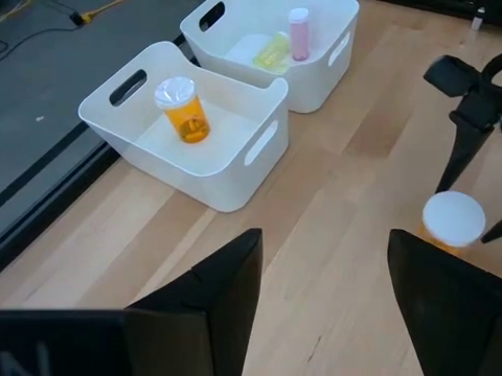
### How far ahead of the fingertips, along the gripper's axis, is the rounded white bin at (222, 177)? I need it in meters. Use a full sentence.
The approach-axis offset between the TCP and the rounded white bin at (222, 177) is 0.190m.

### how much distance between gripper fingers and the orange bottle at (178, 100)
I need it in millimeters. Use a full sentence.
From the end effector fingertips to the orange bottle at (178, 100) it is 302mm.

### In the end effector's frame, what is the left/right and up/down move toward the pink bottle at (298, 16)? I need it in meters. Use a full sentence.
To center the pink bottle at (298, 16) on the tool axis, the gripper moves 0.006m left and 0.119m up.

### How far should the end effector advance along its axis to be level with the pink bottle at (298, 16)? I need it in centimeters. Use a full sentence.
The pink bottle at (298, 16) lies ahead of the gripper tips, along the gripper axis, by 38.9cm.

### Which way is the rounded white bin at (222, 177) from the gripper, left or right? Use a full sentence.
The rounded white bin at (222, 177) lies to the gripper's left.

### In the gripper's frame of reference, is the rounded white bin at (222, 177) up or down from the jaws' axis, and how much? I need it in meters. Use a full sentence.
The gripper's vertical error to the rounded white bin at (222, 177), expressed in its own frame, is 0.036m down.

